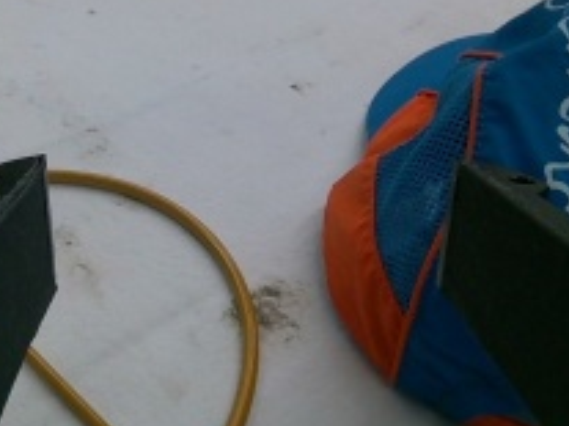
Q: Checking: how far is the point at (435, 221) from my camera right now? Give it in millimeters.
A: Estimated at 165 mm.
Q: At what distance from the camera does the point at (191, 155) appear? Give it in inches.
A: About 10.7 in.
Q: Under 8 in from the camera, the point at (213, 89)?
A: nope
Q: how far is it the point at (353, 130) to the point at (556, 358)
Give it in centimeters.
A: I get 23.0 cm.
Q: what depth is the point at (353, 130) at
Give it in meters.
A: Depth: 0.304 m.
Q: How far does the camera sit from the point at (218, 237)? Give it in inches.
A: Roughly 9.0 in.
